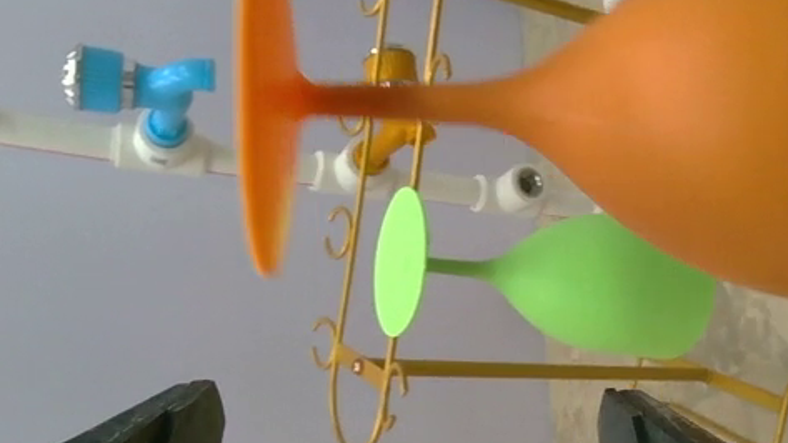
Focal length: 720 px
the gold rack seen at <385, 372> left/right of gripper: left
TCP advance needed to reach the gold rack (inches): 5.5
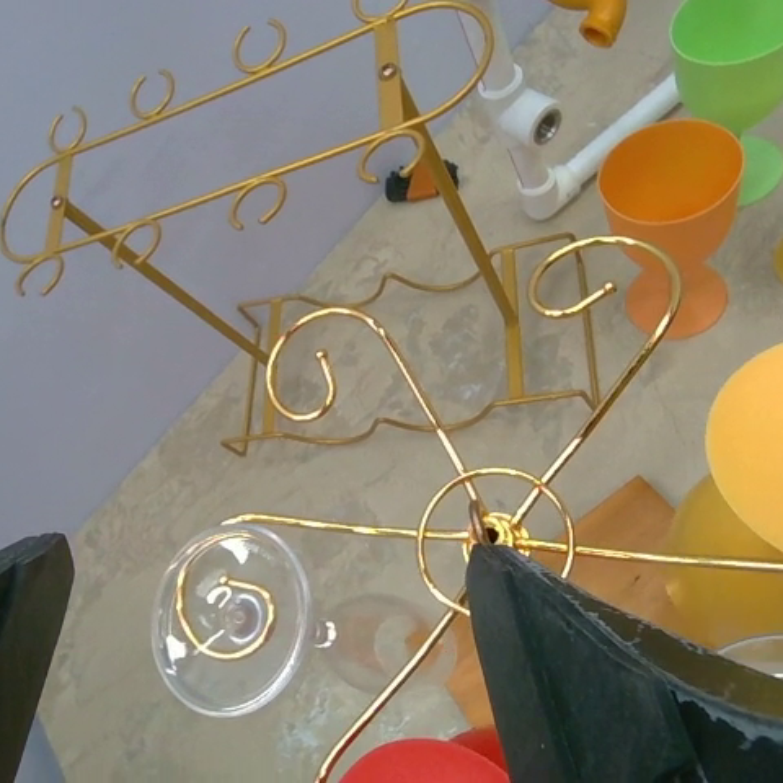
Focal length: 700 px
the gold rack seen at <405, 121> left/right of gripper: right
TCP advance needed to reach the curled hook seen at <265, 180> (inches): 10.2
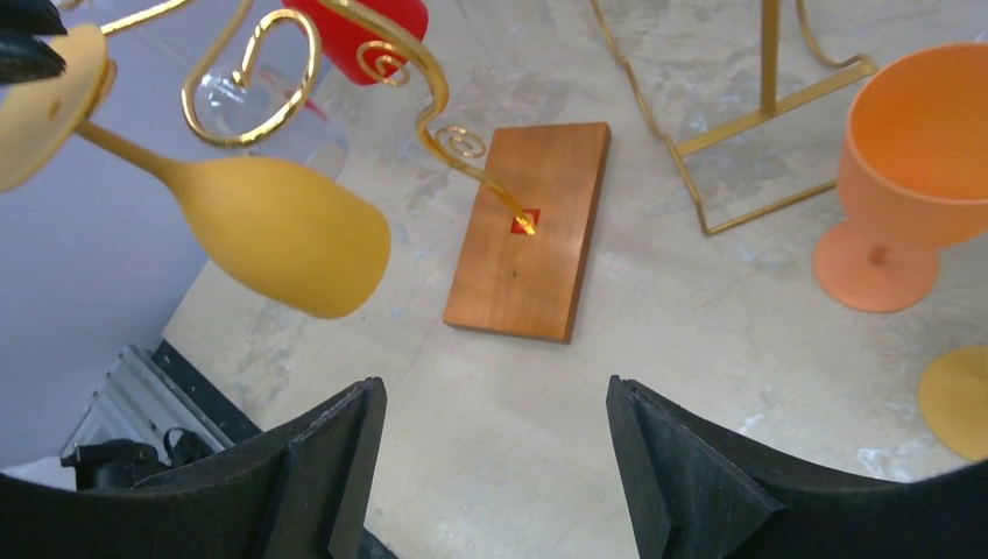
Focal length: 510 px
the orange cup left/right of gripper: right
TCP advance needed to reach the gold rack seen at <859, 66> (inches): 11.2
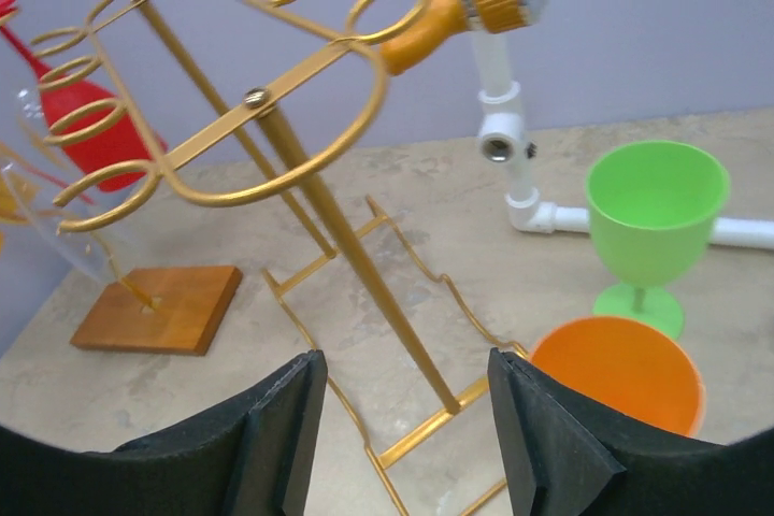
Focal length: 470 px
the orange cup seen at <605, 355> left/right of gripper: right
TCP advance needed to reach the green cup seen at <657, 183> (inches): 7.3
